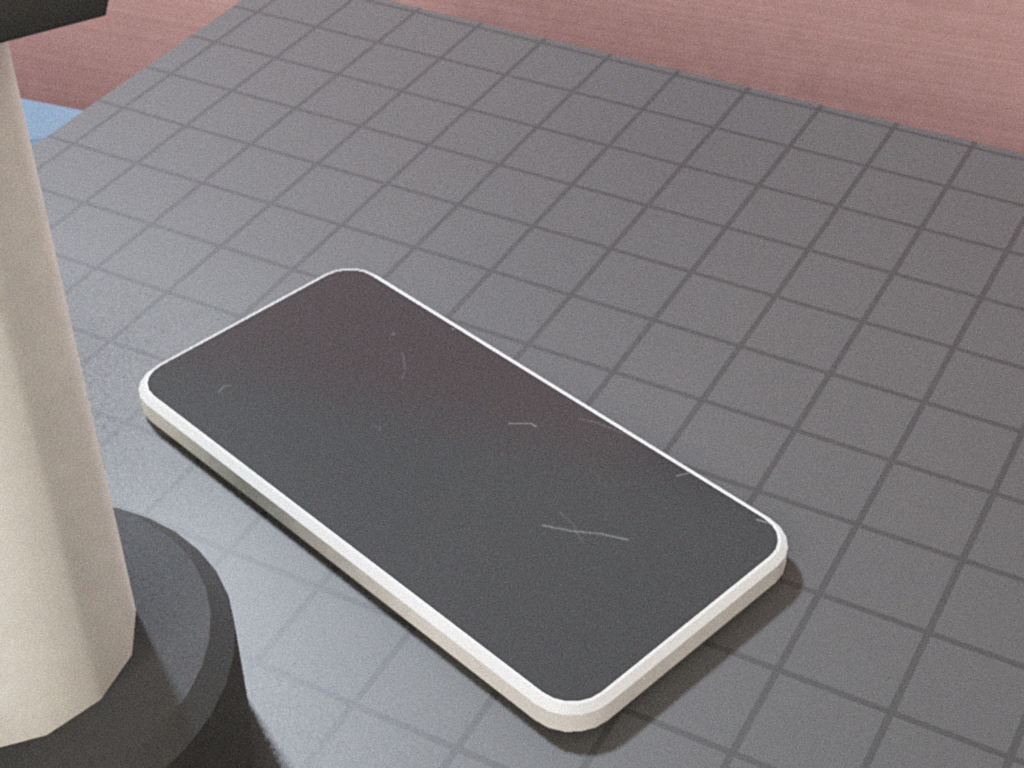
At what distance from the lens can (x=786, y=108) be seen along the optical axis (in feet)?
1.71

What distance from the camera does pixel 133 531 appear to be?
330mm

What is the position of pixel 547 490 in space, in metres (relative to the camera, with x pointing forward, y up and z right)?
(0.376, -0.024, 0.008)

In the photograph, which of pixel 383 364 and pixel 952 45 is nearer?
pixel 383 364

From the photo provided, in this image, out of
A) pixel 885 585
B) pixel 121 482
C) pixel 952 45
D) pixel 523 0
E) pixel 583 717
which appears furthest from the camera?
pixel 523 0

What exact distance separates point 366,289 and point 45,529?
17.7cm

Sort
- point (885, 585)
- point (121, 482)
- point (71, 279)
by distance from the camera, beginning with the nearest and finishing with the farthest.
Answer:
point (885, 585)
point (121, 482)
point (71, 279)

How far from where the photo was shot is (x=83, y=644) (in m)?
0.29

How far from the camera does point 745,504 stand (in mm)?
372

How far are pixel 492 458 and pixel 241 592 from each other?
64mm

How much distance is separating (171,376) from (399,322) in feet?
0.19

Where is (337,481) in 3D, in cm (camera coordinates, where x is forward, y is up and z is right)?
(38.0, -2.2, -3.9)

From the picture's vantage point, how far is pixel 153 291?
451 millimetres

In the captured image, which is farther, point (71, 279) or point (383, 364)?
point (71, 279)

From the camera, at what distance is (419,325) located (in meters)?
0.42

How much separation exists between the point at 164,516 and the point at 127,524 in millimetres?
52

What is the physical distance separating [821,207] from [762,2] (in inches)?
9.67

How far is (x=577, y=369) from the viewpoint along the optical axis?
0.42 metres

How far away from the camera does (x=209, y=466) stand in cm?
39.4

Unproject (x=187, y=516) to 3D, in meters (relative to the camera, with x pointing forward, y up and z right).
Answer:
(0.383, -0.030, -0.073)

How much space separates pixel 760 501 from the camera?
384 millimetres

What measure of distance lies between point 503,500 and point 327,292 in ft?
0.30

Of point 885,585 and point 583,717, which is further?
point 885,585
